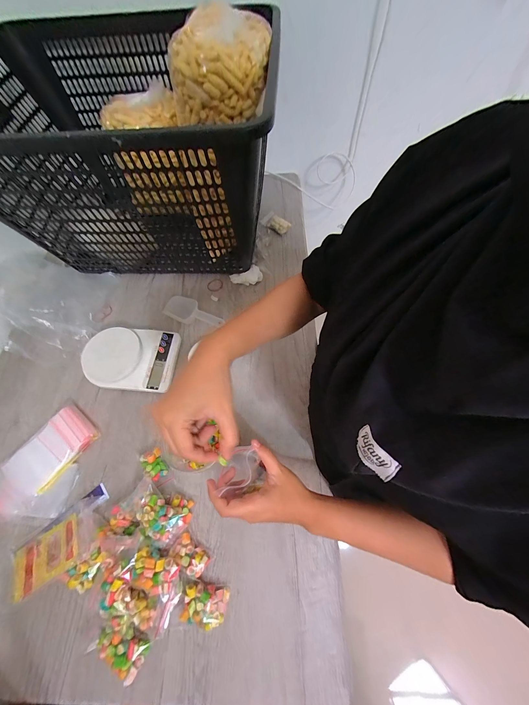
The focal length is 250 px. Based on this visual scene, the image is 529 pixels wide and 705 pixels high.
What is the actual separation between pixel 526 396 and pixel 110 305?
0.685 m

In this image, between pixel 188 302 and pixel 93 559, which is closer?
pixel 93 559

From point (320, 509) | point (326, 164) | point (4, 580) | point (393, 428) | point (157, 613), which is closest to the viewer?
point (393, 428)

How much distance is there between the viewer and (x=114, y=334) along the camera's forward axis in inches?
19.96

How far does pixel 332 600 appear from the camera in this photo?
1.147 feet

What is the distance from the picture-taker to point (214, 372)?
239mm

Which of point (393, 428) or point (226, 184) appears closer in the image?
point (393, 428)

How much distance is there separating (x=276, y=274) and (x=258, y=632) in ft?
2.054

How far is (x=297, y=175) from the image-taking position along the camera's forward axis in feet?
2.417

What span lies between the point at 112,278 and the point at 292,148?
0.574 m

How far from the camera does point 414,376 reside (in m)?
0.177

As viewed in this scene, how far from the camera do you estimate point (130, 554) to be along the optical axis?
356mm

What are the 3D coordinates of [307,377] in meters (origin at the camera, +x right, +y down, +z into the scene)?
(0.085, 0.049, 0.491)

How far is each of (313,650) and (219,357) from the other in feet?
1.370

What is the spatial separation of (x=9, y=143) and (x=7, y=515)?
1.819ft

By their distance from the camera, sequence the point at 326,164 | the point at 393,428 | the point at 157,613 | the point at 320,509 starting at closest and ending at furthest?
the point at 393,428
the point at 320,509
the point at 157,613
the point at 326,164

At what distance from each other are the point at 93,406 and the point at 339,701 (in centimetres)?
57.0

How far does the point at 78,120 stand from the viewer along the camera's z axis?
2.035 ft

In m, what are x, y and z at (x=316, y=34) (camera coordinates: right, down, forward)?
(0.097, -0.598, 0.467)

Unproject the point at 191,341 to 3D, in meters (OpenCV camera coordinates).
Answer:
(-0.161, -0.023, 0.545)

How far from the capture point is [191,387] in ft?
0.739

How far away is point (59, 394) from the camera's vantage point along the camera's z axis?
0.508 m

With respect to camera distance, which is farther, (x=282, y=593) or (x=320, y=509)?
(x=282, y=593)
